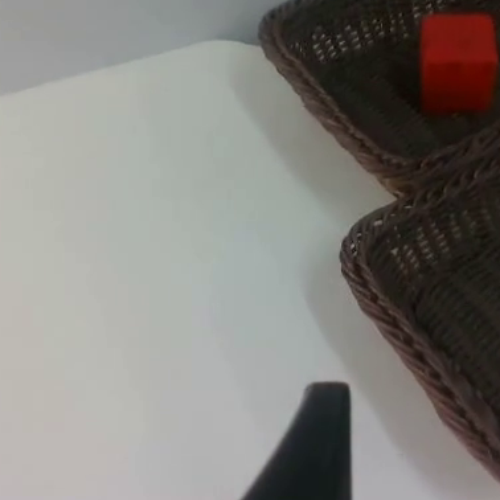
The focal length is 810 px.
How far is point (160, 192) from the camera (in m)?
0.579
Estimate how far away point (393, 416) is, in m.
0.476
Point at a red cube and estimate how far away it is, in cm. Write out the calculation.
Position in the image: (459, 57)
Edges: (459, 13), (459, 111)
Apparent size = 111 - 13 = 98 px
Physical size ≈ 6.8 cm
Distance = focal length × physical size / apparent size = 810 × 6.8 / 98 = 56.2 cm
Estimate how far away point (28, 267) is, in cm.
54.3
